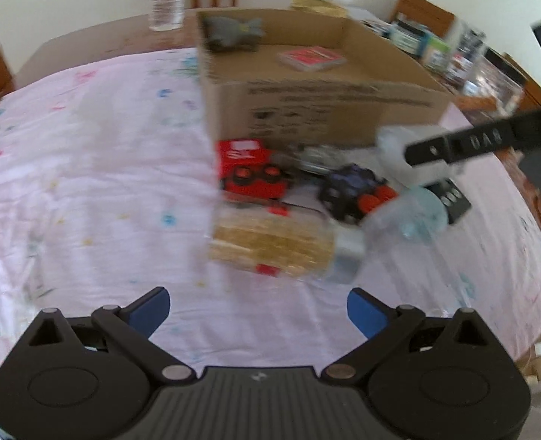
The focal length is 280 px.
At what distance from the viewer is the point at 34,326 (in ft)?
0.204

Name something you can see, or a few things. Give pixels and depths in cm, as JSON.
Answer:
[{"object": "black scale", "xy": [449, 201], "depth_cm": 23.7}]

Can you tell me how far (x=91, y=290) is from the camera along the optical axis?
0.502 feet

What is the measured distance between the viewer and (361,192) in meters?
0.197

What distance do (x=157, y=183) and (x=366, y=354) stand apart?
7.67 inches

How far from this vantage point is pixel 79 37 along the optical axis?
1.298ft

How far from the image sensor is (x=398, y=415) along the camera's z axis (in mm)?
42

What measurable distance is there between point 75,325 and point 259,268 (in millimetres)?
118

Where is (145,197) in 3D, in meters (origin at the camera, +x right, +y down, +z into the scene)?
(-0.096, -0.018, 0.200)

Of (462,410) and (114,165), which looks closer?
(462,410)

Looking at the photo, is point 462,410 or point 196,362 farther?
point 196,362

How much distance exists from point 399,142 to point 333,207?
8.5 centimetres

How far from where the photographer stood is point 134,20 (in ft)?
1.462

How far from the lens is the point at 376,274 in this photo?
19.2 cm

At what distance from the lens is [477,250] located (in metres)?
0.221

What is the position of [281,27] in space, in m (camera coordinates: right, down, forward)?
(0.020, -0.291, 0.349)

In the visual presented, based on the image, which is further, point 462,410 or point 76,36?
point 76,36

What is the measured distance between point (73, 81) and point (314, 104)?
1.093ft
